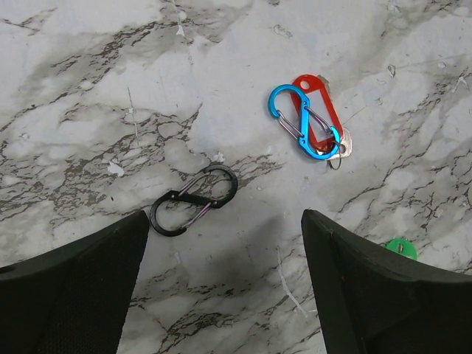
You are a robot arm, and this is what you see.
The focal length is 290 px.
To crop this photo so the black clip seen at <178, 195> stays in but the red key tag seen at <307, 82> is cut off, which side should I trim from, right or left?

Right.

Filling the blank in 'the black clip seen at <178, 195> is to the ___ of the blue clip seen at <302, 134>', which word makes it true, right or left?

Left.

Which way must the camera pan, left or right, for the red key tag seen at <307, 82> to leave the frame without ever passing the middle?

Left.

